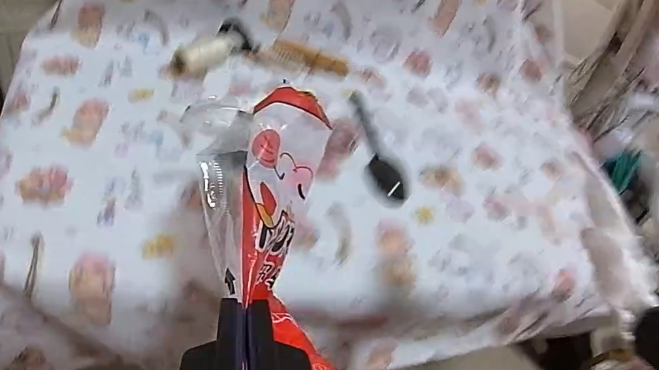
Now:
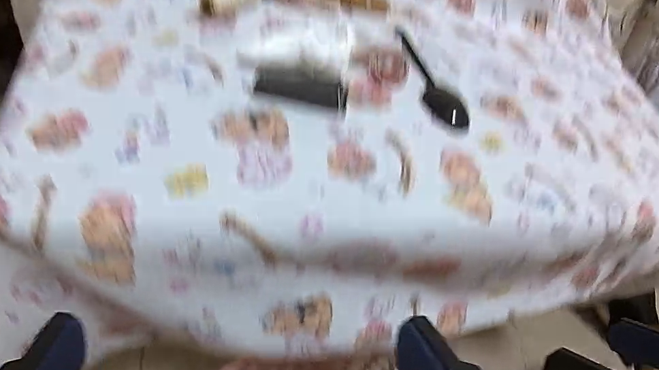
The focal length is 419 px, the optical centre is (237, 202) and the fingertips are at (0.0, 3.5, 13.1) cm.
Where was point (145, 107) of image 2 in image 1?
[121, 168]
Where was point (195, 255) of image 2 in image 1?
[163, 308]
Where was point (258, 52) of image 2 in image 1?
[222, 119]
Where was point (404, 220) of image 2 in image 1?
[336, 288]
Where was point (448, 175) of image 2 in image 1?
[381, 247]
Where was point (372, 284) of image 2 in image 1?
[310, 331]
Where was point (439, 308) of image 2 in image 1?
[369, 350]
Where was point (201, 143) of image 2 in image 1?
[170, 209]
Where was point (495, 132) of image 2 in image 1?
[429, 204]
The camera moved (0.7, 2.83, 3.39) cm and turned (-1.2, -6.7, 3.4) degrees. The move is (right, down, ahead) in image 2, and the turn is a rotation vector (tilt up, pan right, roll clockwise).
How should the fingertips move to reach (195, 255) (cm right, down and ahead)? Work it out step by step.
In image 1: (163, 308)
Lens distortion: too large to triangulate
Depth ≈ 16.9 cm
Right of the camera = (x − centre x) × depth / focal length = (195 − 237) × 16.9 / 419 = -1.7 cm
Down from the camera = (y − centre y) × depth / focal length = (255 − 202) × 16.9 / 419 = 2.1 cm
From the fingertips = (right, down, depth) − fingertips = (-1.7, 2.1, 16.9) − (0.0, 3.5, 13.1) = (-1.7, -1.4, 3.8) cm
Would the fingertips close on that exact spot? no
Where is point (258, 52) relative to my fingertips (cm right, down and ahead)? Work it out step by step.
In image 1: (222, 119)
Lens distortion: too large to triangulate
Depth ≈ 23.5 cm
Right of the camera ≈ 1.2 cm
Down from the camera ≈ -8.8 cm
From the fingertips = (right, down, depth) − fingertips = (1.2, -8.8, 23.5) − (0.0, 3.5, 13.1) = (1.2, -12.3, 10.4) cm
Would the fingertips close on that exact spot? no
